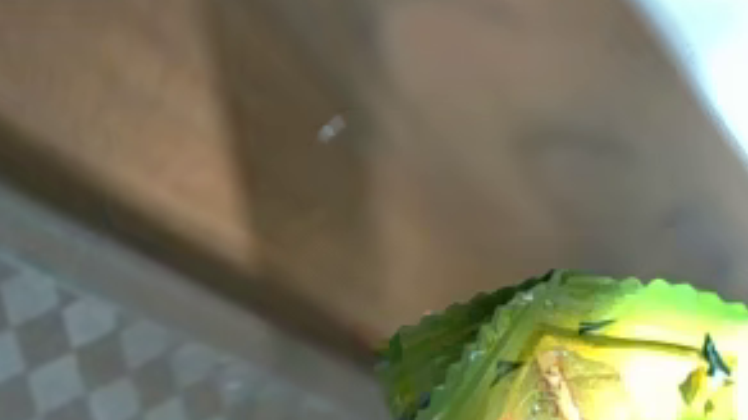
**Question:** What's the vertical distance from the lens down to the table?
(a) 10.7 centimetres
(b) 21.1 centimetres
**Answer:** (b) 21.1 centimetres

